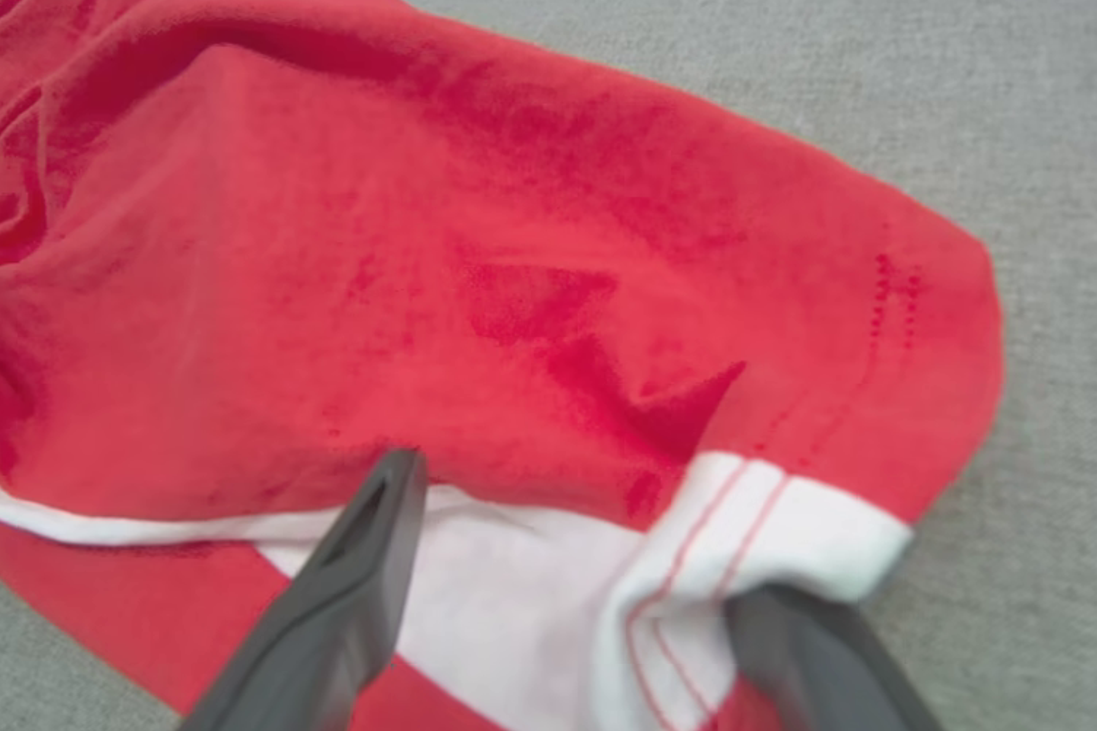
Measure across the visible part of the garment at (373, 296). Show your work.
Physical size ≈ 14.2 cm
Opposite edges: (173, 706), (501, 36)
Apparent size = √((501 - 173)² + (706 - 36)²) = 746 px
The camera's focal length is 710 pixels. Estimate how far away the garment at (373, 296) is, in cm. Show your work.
Depth = focal length · physical size / apparent size = 710 · 14.2 / 746 = 13.5 cm
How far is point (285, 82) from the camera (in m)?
0.152
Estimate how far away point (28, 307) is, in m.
0.172
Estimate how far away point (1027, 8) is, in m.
0.186
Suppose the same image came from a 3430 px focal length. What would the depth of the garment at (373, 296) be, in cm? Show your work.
Depth = focal length · physical size / apparent size = 3430 · 14.2 / 746 = 65.3 cm
